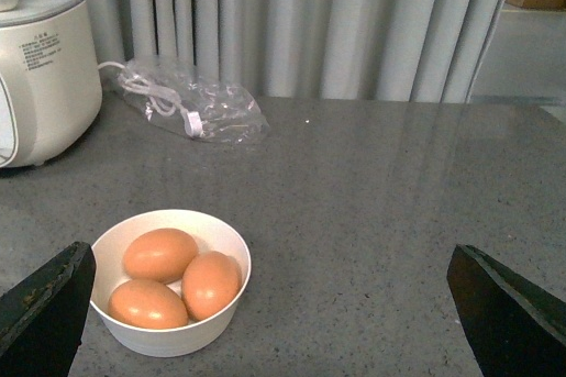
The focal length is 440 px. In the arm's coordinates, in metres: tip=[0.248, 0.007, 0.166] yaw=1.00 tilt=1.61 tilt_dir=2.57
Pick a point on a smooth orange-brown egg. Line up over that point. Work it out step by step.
Smooth orange-brown egg: at (143, 303)
Going straight down, the gripper lands: below the image
Error right in the image ≈ -0.065 m
Error up in the image ≈ 0.128 m
Image right, in the arm's axes = (cos(yaw), sin(yaw)) = (cos(1.00), sin(1.00)) = (0.540, 0.841)
Image up, in the arm's axes = (-sin(yaw), cos(yaw)) = (-0.841, 0.540)
Move = error right × image right + error up × image up = -0.065 × (0.540, 0.841) + 0.128 × (-0.841, 0.540) = (-0.143, 0.014) m
New position = tip + move = (0.248, 0.007) + (-0.143, 0.014) = (0.105, 0.021) m
Distance to move = √((-0.143)² + 0.014²) = 0.144 m
Already lined up (within 0.02 m)? 0.144 ≥ 0.02, so no
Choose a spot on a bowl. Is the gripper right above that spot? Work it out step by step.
Bowl: at (213, 234)
Going straight down, the gripper lands: below the image
Error right in the image ≈ -0.023 m
Error up in the image ≈ 0.205 m
Image right, in the arm's axes = (cos(yaw), sin(yaw)) = (cos(1.00), sin(1.00)) = (0.540, 0.841)
Image up, in the arm's axes = (-sin(yaw), cos(yaw)) = (-0.841, 0.540)
Move = error right × image right + error up × image up = -0.023 × (0.540, 0.841) + 0.205 × (-0.841, 0.540) = (-0.185, 0.091) m
New position = tip + move = (0.248, 0.007) + (-0.185, 0.091) = (0.063, 0.098) m
Distance to move = √((-0.185)² + 0.091²) = 0.206 m
Lined up (within 0.02 m)? 0.206 ≥ 0.02, so no
